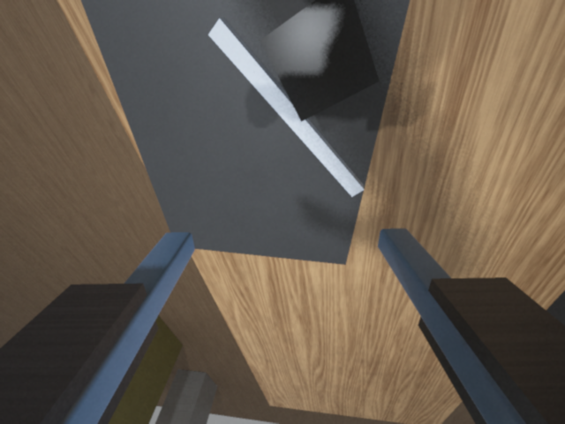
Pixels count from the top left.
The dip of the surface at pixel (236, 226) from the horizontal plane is 0 degrees.
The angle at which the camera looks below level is 51 degrees.
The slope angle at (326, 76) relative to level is 0 degrees.
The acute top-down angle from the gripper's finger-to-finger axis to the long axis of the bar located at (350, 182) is 48 degrees.
